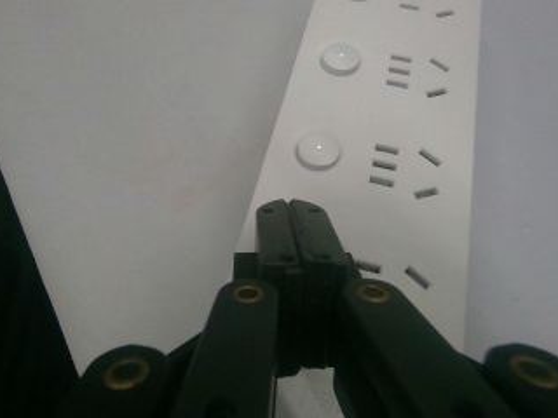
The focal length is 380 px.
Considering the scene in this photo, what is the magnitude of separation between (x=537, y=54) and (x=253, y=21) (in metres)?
0.143

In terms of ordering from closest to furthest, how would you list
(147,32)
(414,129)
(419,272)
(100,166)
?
(419,272)
(414,129)
(100,166)
(147,32)

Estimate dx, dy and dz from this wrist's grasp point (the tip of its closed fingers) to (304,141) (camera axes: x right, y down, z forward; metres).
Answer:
(0.009, -0.029, 0.013)

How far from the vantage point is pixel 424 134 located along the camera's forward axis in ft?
0.430

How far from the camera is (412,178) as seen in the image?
12.3 cm

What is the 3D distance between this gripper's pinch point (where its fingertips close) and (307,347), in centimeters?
4.4

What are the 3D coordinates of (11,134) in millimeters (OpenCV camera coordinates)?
(-120, -33, 160)

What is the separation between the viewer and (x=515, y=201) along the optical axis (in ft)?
0.531

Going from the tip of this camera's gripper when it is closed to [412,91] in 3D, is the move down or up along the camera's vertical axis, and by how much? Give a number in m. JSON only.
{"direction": "up", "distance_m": 0.048}

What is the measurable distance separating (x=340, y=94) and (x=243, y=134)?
0.049 meters

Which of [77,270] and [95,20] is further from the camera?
[95,20]

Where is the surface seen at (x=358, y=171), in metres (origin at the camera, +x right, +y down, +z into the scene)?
(0.025, -0.012, 0.124)

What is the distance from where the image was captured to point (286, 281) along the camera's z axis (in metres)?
0.072

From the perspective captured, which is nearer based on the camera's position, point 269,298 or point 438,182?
point 269,298

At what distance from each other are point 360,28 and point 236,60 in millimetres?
63

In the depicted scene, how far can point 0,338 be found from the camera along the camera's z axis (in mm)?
125

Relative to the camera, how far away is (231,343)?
0.056 metres

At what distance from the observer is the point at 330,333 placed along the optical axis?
7.5cm

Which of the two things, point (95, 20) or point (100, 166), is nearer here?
point (100, 166)

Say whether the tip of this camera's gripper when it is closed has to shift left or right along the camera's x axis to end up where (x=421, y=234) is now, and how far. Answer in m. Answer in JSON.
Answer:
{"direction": "right", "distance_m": 0.042}

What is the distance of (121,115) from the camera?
16.7 cm

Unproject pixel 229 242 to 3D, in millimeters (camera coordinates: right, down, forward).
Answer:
(-19, 13, 146)

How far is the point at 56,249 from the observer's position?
13.9cm

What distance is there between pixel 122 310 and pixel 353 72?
12.1cm

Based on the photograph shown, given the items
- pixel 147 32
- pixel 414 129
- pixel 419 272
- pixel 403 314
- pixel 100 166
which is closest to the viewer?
pixel 403 314

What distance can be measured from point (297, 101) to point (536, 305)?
0.371 feet

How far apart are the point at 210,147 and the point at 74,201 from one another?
0.199ft
